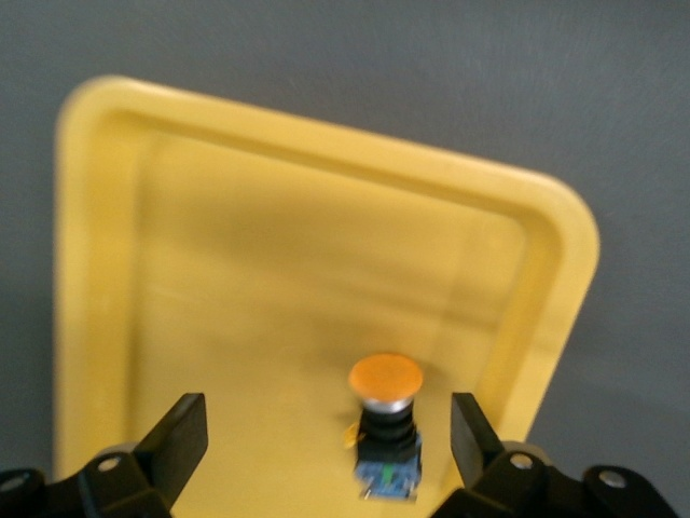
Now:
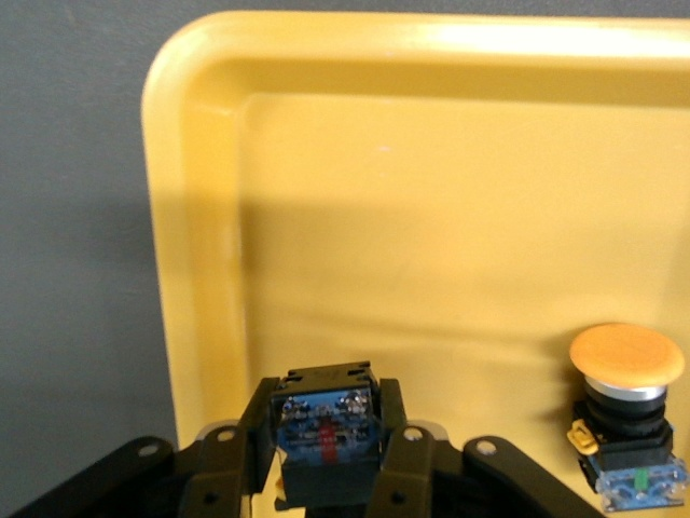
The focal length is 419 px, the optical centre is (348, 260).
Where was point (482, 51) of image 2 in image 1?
[291, 140]
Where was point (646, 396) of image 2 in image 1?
[387, 409]
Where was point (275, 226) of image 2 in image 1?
[161, 230]
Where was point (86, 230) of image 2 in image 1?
[28, 205]
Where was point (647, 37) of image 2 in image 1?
[398, 153]
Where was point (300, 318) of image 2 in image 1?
[172, 303]
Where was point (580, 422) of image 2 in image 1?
[356, 424]
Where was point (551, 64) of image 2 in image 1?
[338, 157]
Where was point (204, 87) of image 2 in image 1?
[110, 125]
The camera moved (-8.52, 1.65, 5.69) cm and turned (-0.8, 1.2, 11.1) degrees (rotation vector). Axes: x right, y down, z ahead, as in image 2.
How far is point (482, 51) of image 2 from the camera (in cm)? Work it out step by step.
In image 1: (291, 140)
Lens distortion: small
Without the rotation = (291, 140) rotated by (0.8, -1.2, -11.1) degrees = (259, 147)
Parallax in x = 259 - 482 = -223 px
Pixels from centre = 259 - 348 = -89 px
Depth = (focal length · move right - pixels from centre · move ahead) / parallax = (419 · (-8.52) - (-89) · 5.69) / (-223) = (-3569.88 - (-506.41)) / (-223) = -3063.47 / (-223) = 13.7 cm
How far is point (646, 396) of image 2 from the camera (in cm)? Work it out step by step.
In image 1: (387, 409)
Lens distortion: small
Without the rotation = (387, 409) rotated by (0.8, -1.2, -11.1) degrees = (405, 393)
Parallax in x = 405 - 646 = -241 px
Pixels from centre = 405 - 348 = 57 px
Depth = (focal length · move right - pixels from centre · move ahead) / parallax = (419 · (-8.52) - 57 · 5.69) / (-241) = (-3569.88 - 324.33) / (-241) = -3894.21 / (-241) = 16.2 cm
